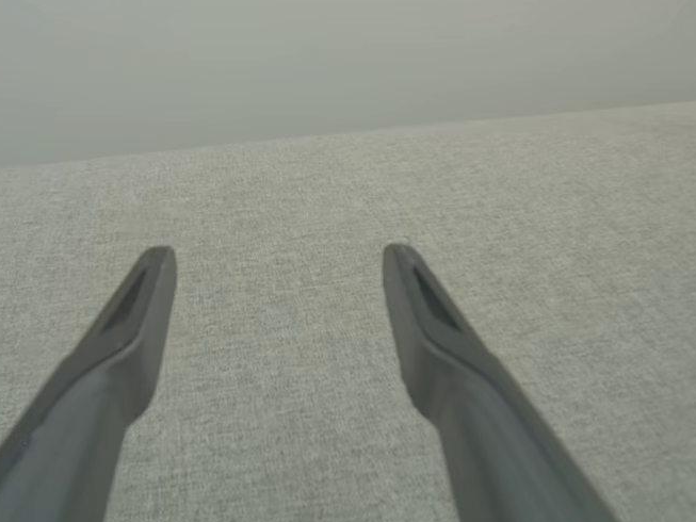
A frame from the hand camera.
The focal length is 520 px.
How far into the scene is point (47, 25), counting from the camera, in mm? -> around 442 millimetres
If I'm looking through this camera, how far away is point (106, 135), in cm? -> around 53.0 centimetres
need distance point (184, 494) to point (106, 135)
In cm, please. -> around 48.5 centimetres
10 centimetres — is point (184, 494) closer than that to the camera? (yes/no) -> no
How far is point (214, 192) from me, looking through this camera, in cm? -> around 27.3 centimetres
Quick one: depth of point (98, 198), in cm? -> around 26.4 centimetres
